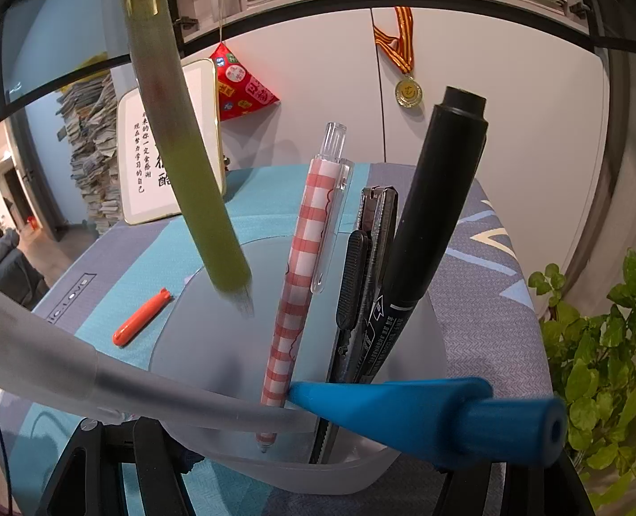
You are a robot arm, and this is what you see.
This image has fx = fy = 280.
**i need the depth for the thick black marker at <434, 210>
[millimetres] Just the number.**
47

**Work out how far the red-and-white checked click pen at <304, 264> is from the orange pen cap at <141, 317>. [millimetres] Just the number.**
186

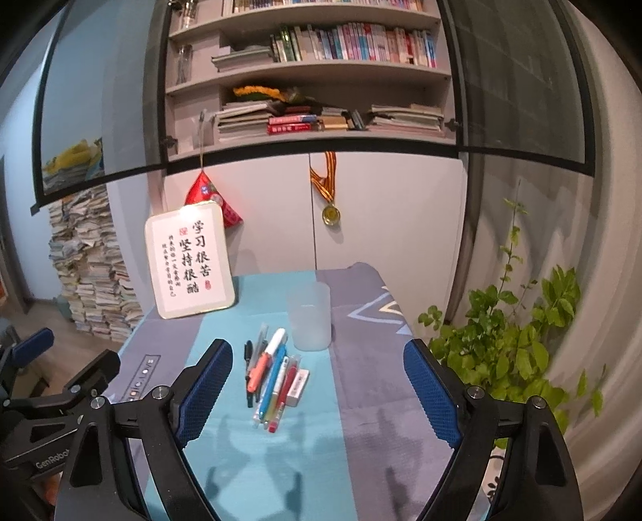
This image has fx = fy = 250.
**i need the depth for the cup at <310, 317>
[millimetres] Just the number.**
364

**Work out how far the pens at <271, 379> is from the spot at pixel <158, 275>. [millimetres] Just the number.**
353

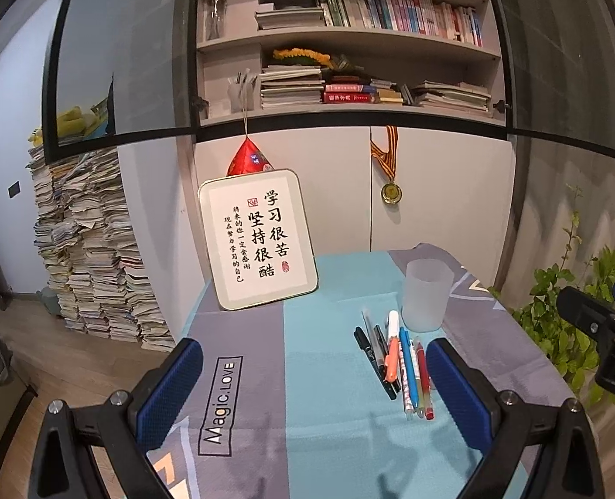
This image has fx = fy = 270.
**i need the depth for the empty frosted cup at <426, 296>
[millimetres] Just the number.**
349

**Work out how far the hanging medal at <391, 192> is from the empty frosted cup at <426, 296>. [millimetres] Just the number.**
459

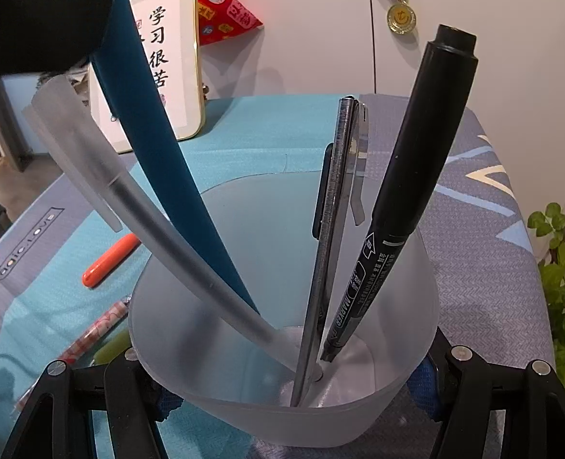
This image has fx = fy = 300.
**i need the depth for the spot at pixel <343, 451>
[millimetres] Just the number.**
99

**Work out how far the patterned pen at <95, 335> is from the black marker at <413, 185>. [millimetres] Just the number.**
194

